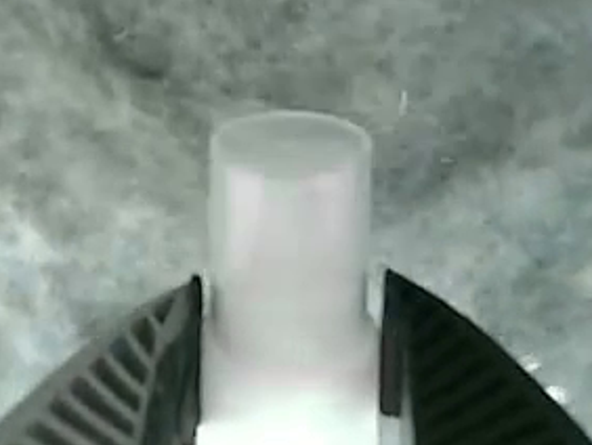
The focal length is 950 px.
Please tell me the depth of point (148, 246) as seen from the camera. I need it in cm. 14.4 centimeters.
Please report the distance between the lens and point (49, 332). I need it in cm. 15.3 centimeters.
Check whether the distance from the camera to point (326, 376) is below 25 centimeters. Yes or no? yes
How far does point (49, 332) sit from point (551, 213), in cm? Approximately 8.2 centimeters.
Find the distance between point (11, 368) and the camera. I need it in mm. Approximately 157 millimeters.
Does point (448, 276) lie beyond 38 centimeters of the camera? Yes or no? no
